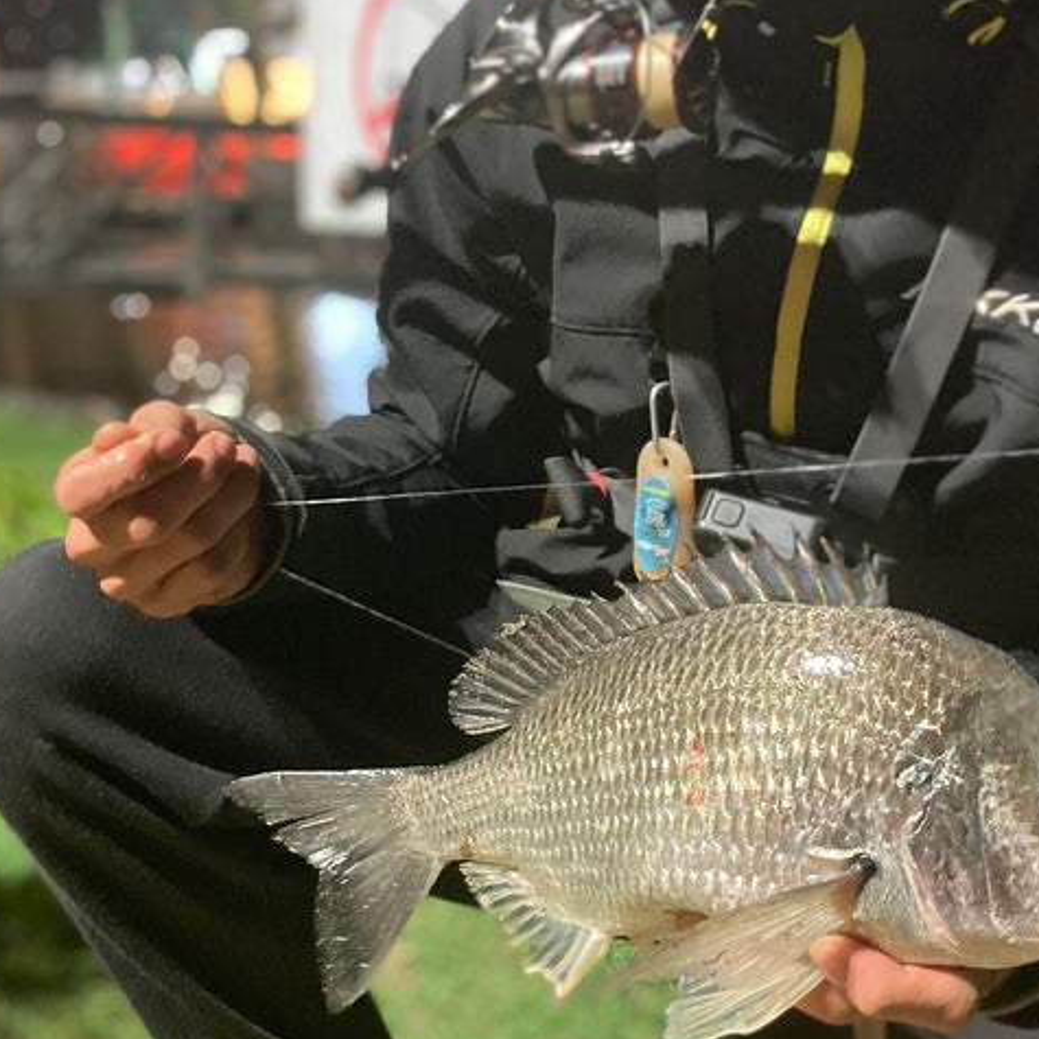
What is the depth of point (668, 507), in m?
0.94
